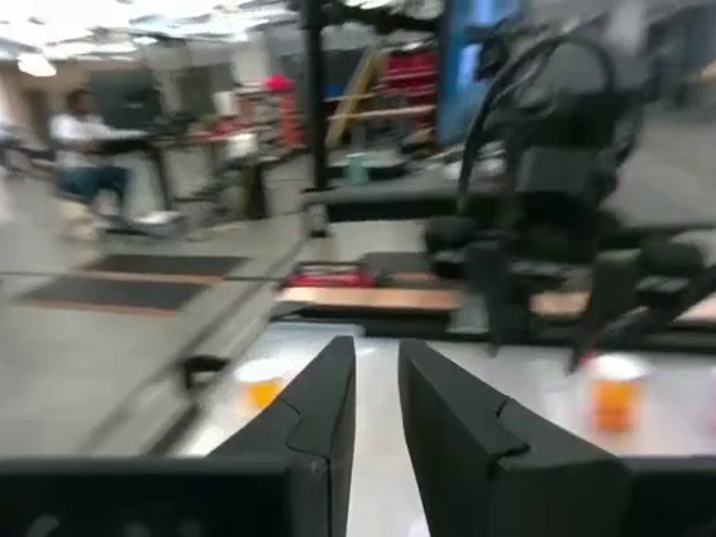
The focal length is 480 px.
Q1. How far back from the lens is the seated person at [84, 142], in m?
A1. About 3.75m.

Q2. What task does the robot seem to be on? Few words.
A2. Unclear, maybe tabletop pick-and-place

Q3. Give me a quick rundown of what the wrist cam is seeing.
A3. Two black gripper fingers are in the foreground over a white tabletop, with a couple of blurry orange and white objects on it. Behind that is a cluttered lab or workshop with dark robot-like hardware on the right and shelving further back. Someone in a white top is sitting at the far left, and dark mats lie on the grey floor.

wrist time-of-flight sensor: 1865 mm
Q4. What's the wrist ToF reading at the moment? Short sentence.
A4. The wrist time-of-flight sensor reads 1865 mm.

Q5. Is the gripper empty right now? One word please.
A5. Yes

